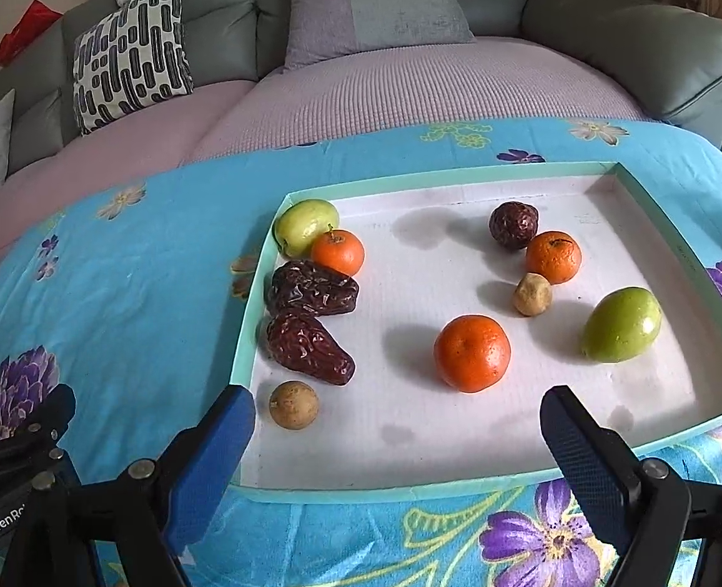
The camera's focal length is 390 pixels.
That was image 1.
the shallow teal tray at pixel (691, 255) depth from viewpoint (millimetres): 187
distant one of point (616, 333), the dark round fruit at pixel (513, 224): dark round fruit at pixel (513, 224)
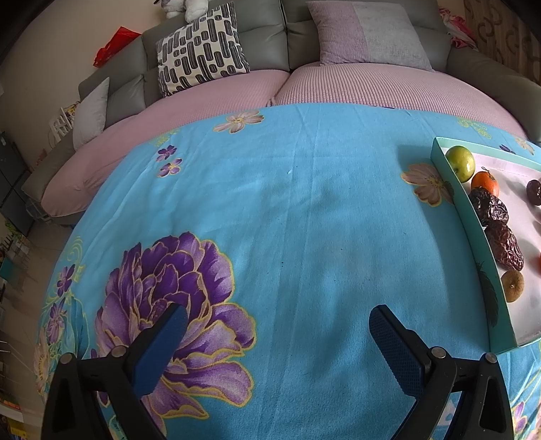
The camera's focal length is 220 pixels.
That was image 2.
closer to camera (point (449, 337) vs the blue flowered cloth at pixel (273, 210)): point (449, 337)
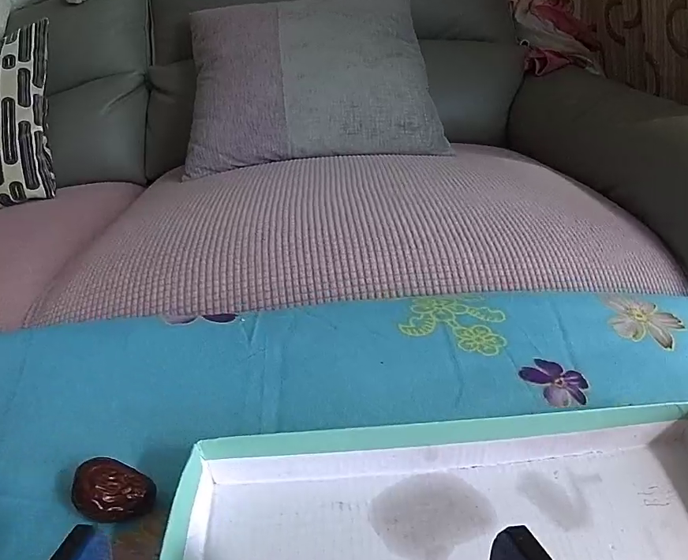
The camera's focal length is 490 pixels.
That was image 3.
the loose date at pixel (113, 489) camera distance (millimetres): 200
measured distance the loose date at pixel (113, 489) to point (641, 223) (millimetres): 625
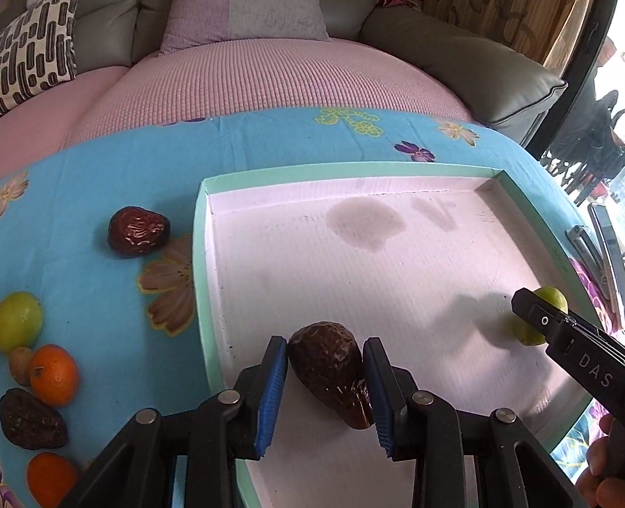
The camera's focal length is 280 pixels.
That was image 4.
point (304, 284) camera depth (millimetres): 166
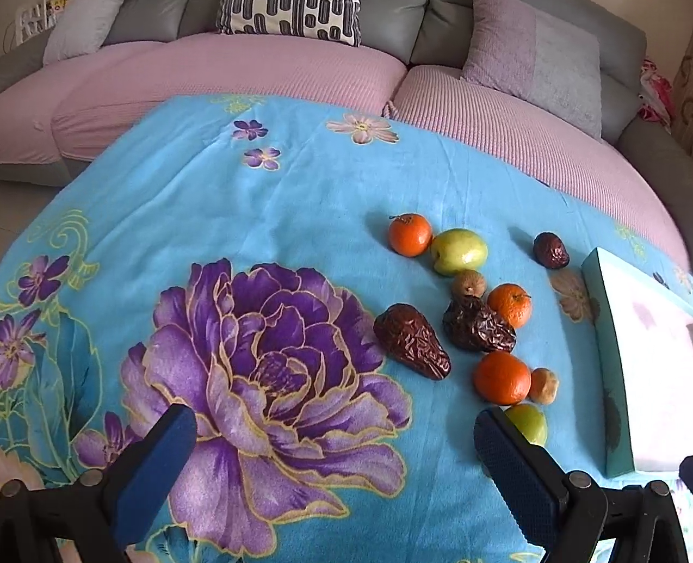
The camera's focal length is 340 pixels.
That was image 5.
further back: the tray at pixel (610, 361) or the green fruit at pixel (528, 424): tray
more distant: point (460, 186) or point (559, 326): point (460, 186)
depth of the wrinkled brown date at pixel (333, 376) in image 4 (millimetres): 103
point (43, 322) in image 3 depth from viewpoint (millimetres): 430
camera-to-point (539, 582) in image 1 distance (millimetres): 121
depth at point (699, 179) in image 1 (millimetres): 272
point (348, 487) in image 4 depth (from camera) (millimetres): 101
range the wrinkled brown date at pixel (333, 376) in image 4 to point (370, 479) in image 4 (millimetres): 66
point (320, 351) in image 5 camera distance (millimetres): 202
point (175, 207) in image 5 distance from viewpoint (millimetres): 253
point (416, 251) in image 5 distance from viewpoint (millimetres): 261
